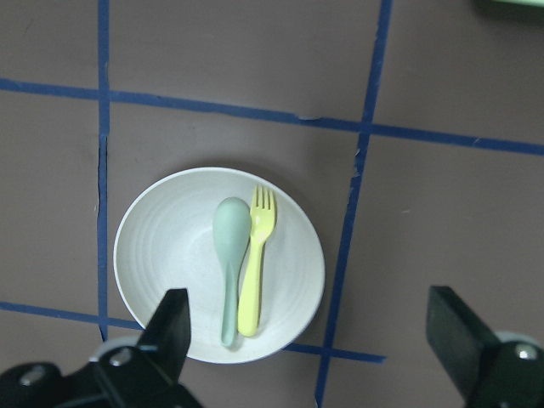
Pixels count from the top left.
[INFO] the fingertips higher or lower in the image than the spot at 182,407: higher
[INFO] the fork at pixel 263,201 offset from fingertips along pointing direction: 214 millimetres
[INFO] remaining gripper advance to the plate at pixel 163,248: 225 millimetres
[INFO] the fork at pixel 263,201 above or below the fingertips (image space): above
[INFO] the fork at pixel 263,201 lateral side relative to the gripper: left
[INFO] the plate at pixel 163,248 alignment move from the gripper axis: left by 131 millimetres / down by 55 millimetres
